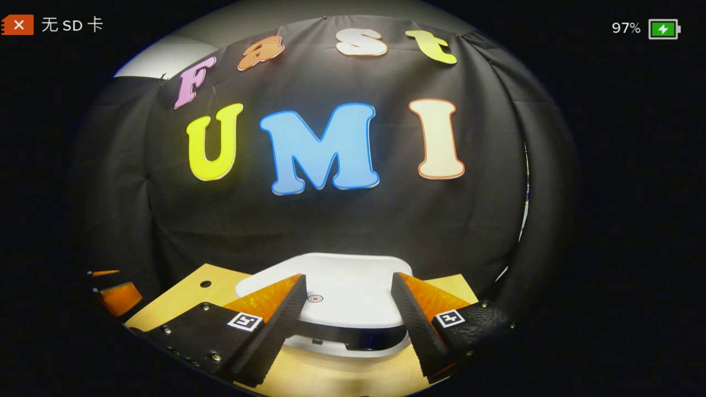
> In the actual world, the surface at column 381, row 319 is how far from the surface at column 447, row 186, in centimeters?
Close to 50 centimeters.
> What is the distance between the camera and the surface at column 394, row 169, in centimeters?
The depth is 49 centimeters.
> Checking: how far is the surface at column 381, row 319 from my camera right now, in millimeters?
Roughly 108 millimeters from the viewpoint.
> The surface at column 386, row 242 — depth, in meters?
0.55 meters from the camera.
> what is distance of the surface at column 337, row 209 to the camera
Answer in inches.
About 21 inches from the camera.
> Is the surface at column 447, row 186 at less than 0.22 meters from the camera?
No.
